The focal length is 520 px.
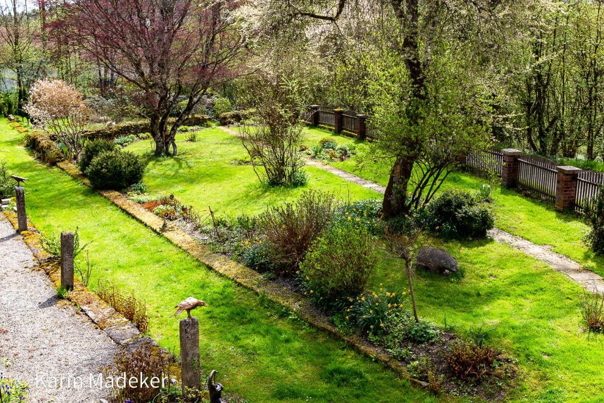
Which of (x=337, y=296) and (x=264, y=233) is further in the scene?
(x=264, y=233)

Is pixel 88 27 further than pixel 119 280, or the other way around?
pixel 88 27

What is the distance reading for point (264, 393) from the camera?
20.6 feet

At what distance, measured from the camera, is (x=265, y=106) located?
597 inches

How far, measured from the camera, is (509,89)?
2030cm

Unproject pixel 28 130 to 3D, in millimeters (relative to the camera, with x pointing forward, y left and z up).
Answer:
(26625, 13930, 3630)

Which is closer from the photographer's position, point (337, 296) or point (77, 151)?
point (337, 296)

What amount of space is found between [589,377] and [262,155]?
10.7 m

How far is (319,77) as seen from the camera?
26797mm

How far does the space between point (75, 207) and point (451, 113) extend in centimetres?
1009

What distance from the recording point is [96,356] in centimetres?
672

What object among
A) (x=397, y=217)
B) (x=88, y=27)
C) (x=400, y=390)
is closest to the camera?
(x=400, y=390)

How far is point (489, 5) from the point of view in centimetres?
1052

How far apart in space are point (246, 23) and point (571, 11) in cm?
1232

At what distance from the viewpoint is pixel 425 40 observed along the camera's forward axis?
34.3 feet

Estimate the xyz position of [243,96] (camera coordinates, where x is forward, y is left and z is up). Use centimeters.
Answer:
(2378, 267, 477)

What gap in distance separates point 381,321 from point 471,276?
2.85m

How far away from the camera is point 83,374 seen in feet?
20.6

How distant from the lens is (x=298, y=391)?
249 inches

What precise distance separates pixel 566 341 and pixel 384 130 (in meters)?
5.57

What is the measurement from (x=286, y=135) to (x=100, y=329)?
9020mm

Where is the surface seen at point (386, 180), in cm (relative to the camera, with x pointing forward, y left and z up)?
(1584, -257, 63)

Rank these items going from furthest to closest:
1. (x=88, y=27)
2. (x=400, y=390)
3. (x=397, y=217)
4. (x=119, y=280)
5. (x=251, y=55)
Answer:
(x=251, y=55) → (x=88, y=27) → (x=397, y=217) → (x=119, y=280) → (x=400, y=390)
